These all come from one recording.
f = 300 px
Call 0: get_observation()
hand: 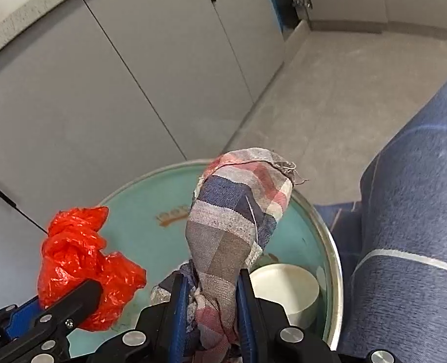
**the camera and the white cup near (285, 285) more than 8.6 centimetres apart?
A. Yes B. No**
A

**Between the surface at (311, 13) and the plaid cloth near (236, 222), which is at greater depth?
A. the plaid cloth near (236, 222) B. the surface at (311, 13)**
B

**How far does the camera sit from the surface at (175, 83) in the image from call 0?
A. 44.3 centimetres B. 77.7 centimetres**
B

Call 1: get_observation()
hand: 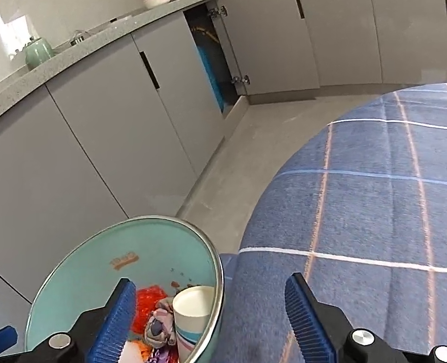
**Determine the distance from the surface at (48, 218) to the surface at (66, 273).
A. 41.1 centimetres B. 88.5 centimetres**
A

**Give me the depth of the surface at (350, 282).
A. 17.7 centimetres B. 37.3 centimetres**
A

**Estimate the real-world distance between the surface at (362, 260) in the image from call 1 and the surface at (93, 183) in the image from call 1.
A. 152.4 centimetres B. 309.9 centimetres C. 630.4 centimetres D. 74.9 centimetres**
D

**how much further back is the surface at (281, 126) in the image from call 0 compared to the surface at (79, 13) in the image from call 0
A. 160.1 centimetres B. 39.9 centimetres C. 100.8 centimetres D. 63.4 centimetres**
D

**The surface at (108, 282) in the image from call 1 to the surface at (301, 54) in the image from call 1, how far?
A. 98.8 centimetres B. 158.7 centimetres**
B

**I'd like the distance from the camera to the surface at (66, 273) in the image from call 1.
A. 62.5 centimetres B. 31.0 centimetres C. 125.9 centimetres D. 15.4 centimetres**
B

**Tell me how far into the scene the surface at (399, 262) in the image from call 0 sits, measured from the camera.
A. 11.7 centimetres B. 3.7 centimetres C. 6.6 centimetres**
A

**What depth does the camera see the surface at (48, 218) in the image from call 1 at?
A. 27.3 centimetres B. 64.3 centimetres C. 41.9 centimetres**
B

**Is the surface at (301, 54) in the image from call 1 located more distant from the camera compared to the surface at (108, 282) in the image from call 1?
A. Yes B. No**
A

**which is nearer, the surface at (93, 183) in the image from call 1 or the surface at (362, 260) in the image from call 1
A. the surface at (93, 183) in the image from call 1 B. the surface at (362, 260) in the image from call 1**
B

